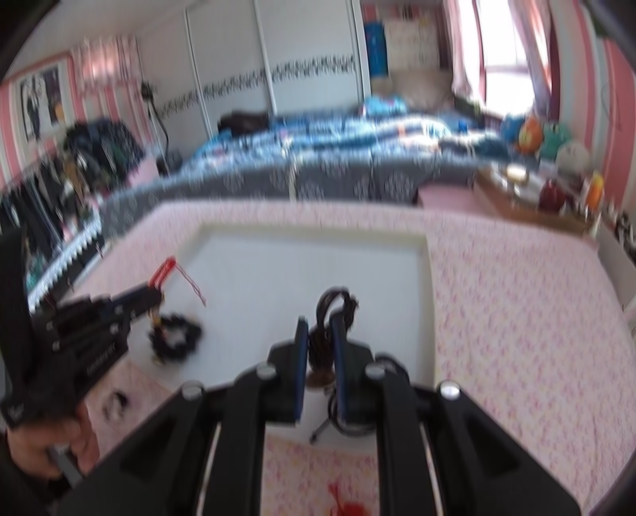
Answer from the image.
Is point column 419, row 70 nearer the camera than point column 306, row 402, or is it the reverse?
point column 306, row 402

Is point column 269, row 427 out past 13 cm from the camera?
yes

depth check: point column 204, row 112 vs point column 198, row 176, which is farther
point column 204, row 112

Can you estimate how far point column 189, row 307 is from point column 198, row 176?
73.4 cm

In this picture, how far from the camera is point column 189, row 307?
27.2 cm

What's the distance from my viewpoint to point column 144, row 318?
26.1 cm

